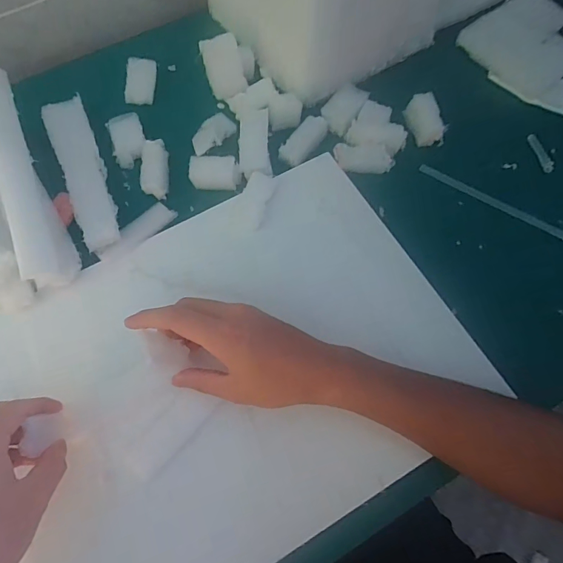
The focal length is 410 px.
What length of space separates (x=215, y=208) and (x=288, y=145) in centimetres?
10.8

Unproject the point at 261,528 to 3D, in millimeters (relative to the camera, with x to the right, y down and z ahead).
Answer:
(-17, 199, 332)

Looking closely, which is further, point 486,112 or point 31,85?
point 486,112

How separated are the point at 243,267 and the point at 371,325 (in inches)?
5.36

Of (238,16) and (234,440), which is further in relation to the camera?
(238,16)

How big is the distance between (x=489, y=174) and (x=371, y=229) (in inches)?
8.24

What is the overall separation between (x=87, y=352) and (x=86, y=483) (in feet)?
0.35

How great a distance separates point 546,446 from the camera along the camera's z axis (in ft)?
1.03

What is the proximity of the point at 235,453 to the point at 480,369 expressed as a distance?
0.746 ft

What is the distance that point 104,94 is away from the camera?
1.476ft

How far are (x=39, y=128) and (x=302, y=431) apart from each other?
0.41 m

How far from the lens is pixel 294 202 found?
420mm

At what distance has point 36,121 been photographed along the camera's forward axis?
41.9 centimetres

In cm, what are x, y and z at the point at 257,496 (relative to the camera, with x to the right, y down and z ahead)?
(-2.1, 17.8, 34.0)

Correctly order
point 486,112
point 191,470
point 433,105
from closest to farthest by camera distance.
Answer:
point 191,470, point 433,105, point 486,112

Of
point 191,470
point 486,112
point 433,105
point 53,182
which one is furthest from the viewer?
point 486,112

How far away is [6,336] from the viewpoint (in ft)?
1.17

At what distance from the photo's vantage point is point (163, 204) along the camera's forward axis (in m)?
0.42

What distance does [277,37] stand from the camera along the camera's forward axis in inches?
17.19

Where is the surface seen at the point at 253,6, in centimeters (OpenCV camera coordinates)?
(-3.2, -29.9, 44.3)

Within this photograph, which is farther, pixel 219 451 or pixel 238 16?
pixel 238 16

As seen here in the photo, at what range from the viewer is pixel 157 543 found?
0.32m

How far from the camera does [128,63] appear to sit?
46.3 centimetres
